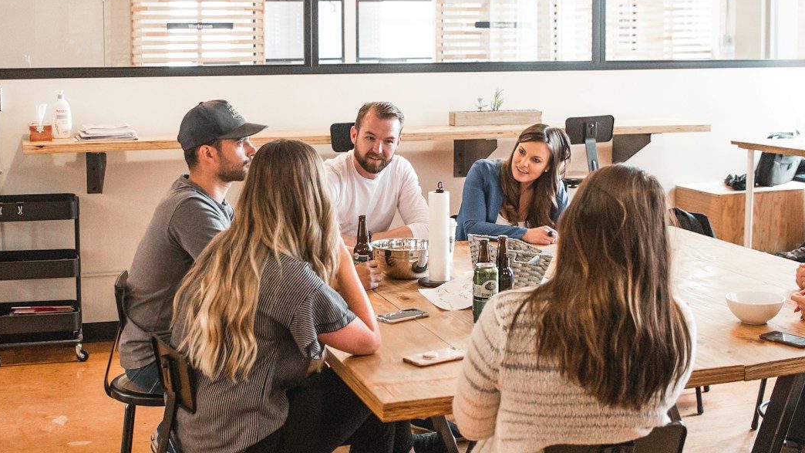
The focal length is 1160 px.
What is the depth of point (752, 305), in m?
2.535
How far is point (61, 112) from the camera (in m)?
4.867
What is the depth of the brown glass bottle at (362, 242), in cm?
322.1
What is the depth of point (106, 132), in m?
4.844
